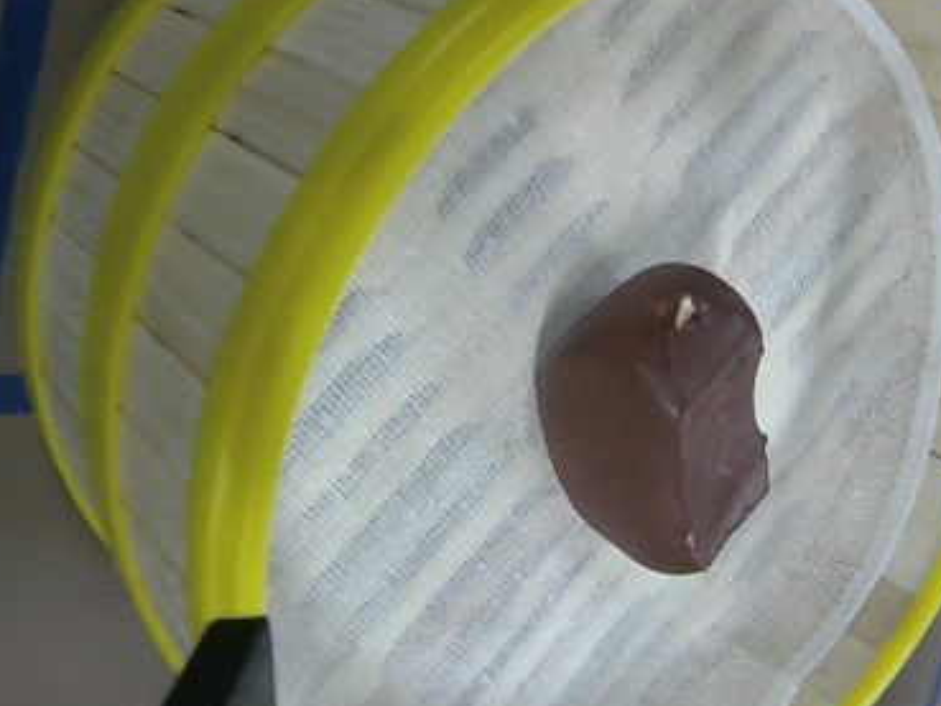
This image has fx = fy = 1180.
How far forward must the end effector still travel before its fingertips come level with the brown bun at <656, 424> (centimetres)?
~8.1 cm

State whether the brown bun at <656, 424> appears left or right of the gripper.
Right

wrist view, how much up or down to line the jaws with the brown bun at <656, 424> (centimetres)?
Up: 0.7 cm

